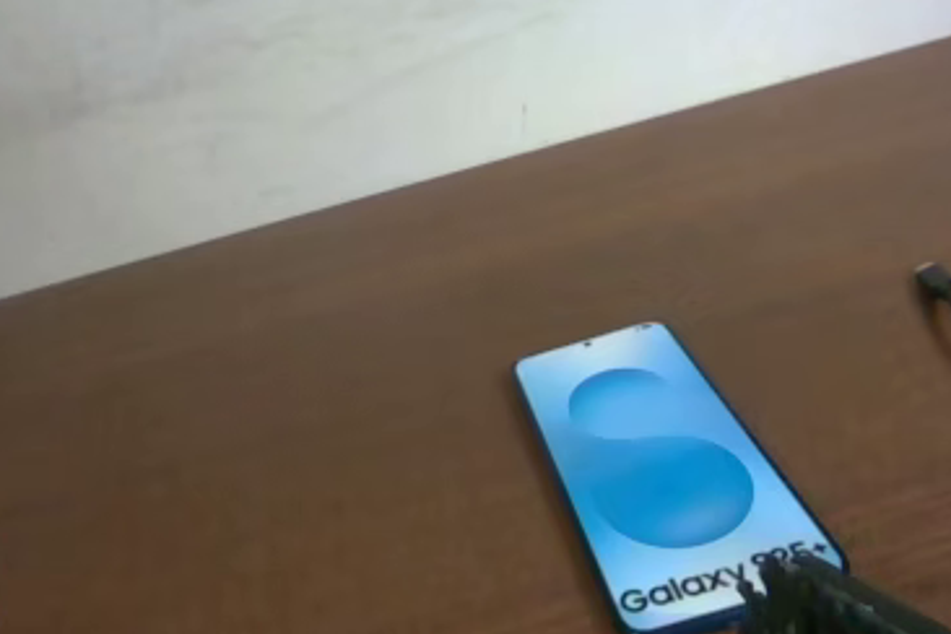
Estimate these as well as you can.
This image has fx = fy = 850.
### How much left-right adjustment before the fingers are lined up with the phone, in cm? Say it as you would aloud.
eleven centimetres to the right

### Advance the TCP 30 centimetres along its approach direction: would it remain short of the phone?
nope

